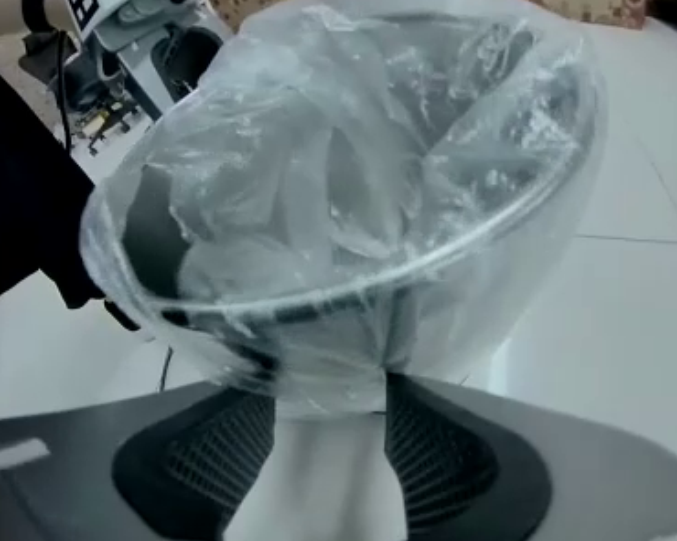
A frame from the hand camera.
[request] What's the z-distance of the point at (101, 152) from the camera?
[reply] 157.7 centimetres
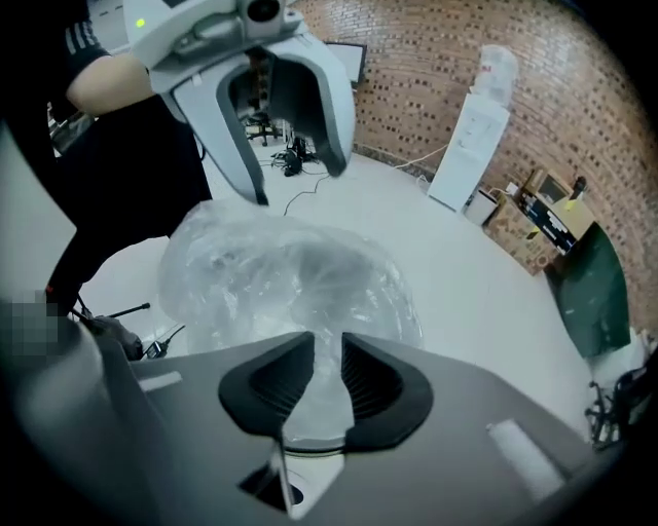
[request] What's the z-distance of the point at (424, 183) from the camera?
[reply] 129.9 centimetres
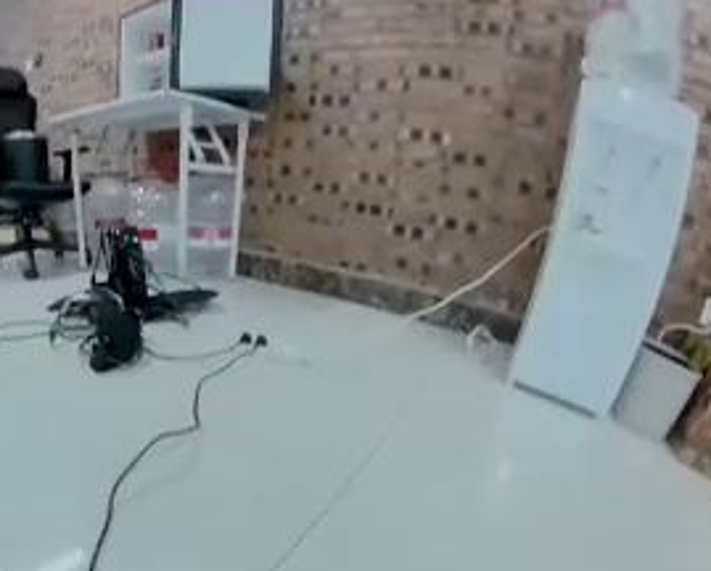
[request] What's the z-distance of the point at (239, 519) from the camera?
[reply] 46.0 centimetres
